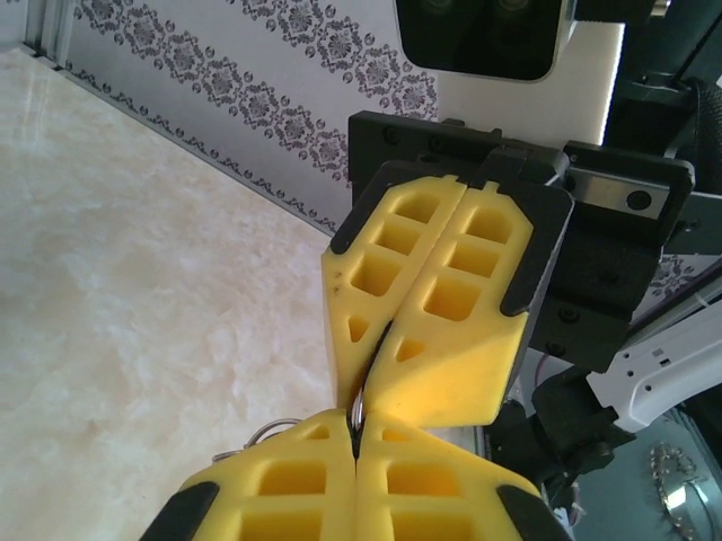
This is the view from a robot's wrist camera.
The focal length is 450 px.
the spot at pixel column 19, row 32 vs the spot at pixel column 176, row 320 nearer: the spot at pixel column 176, row 320
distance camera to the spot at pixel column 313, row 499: 6 cm
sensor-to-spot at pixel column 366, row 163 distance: 15 cm
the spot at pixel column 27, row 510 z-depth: 26 cm
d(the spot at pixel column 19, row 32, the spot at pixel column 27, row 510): 61 cm
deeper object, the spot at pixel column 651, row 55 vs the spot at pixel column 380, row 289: the spot at pixel column 651, row 55
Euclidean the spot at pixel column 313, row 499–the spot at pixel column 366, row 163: 11 cm
